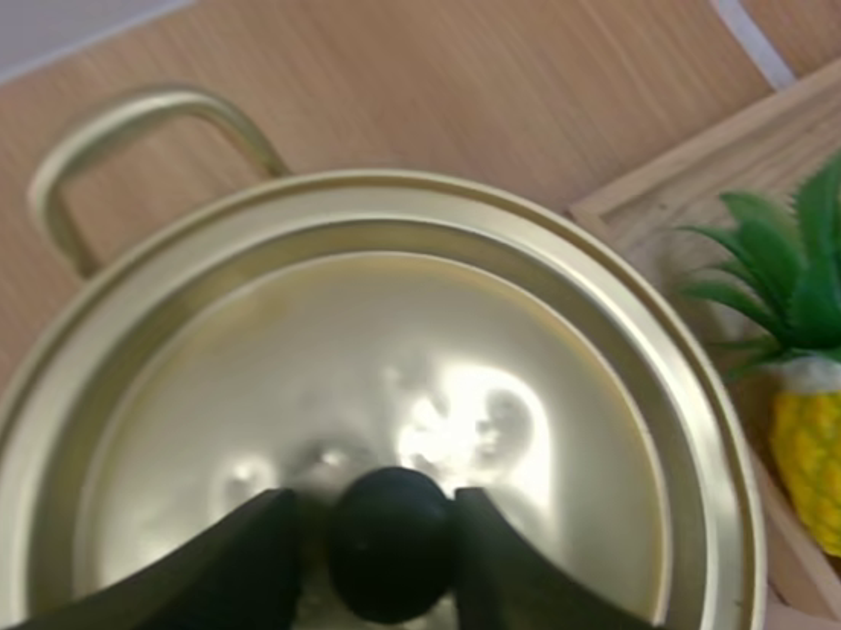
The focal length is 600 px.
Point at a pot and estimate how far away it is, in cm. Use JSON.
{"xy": [323, 327], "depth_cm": 13.8}
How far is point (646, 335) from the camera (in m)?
0.14
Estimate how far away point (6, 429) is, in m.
0.12
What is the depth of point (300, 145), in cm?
22.1
